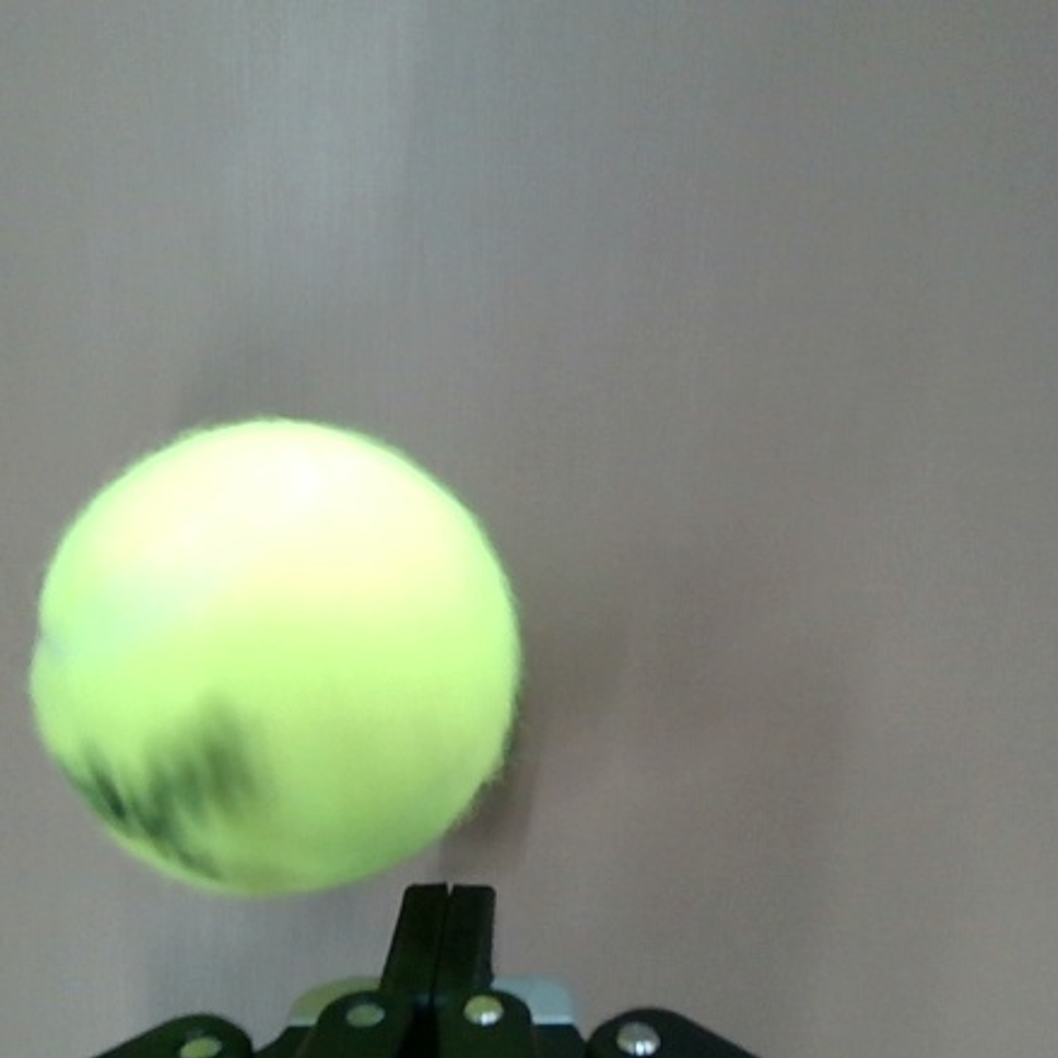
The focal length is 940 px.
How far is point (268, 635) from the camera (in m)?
0.11
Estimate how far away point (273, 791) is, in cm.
11.8
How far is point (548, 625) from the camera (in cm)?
16.5
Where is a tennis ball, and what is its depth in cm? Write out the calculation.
Location: (278, 661)
Edge pixels: (39, 624), (513, 692)
Apparent size = √((513 - 39)² + (692 - 624)²) = 479 px
True size ≈ 6.3 cm
Distance from the camera = focal length × true size / apparent size = 940 × 6.3 / 479 = 12.4 cm
